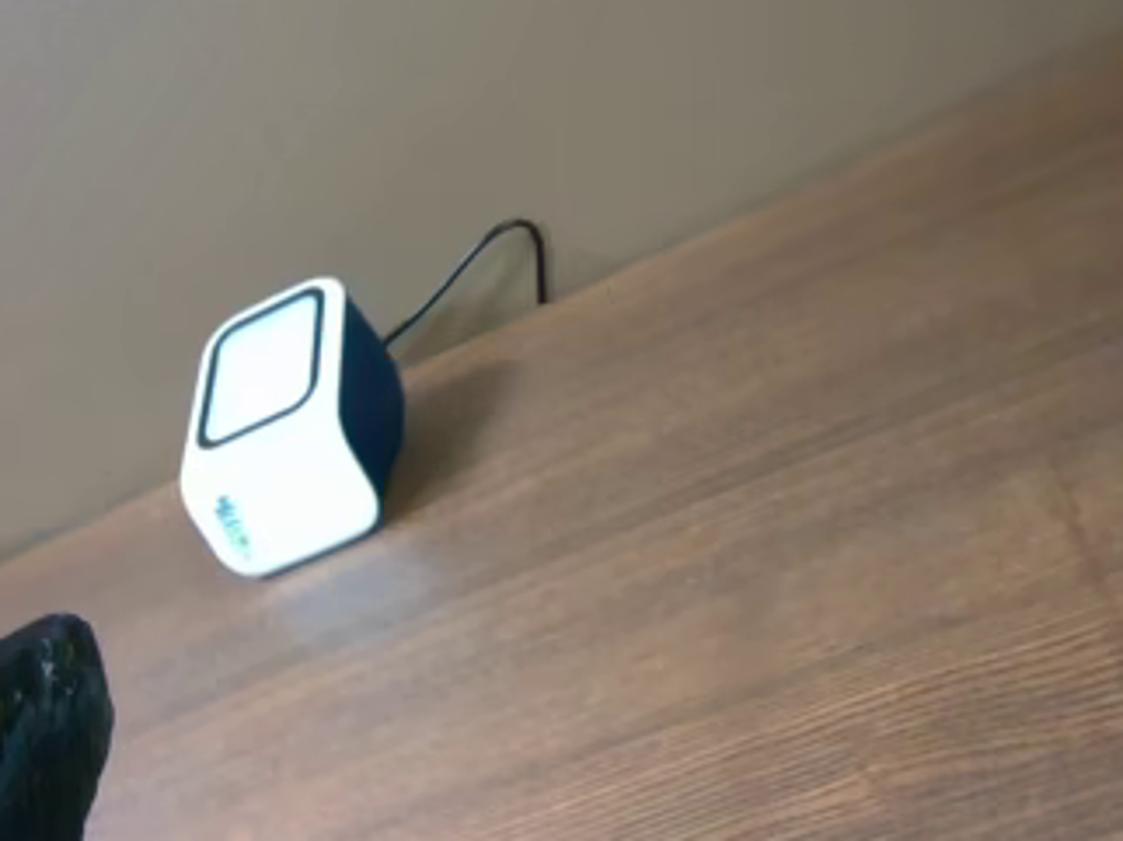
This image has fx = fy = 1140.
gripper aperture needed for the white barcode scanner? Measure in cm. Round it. 11 centimeters
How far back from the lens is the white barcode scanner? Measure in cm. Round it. 53 centimeters
